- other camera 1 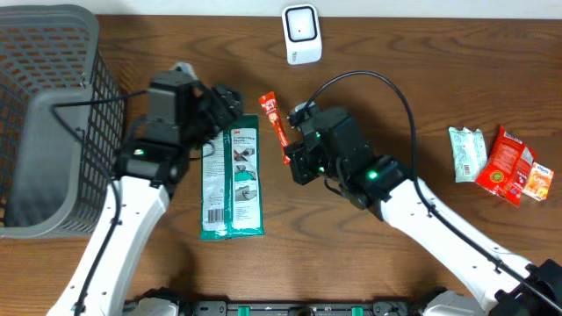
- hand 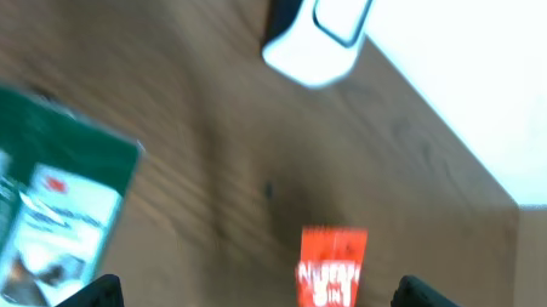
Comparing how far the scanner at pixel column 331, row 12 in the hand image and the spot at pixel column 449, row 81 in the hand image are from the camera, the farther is the spot at pixel column 449, row 81 in the hand image.
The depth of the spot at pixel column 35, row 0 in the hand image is 269 mm.
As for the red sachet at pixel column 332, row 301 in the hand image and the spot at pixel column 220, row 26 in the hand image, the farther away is the spot at pixel column 220, row 26 in the hand image.
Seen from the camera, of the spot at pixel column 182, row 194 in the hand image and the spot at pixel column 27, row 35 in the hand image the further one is the spot at pixel column 182, row 194 in the hand image.
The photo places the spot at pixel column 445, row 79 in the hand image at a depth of 608 mm.
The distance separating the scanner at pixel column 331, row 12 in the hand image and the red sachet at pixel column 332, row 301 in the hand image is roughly 299 mm.
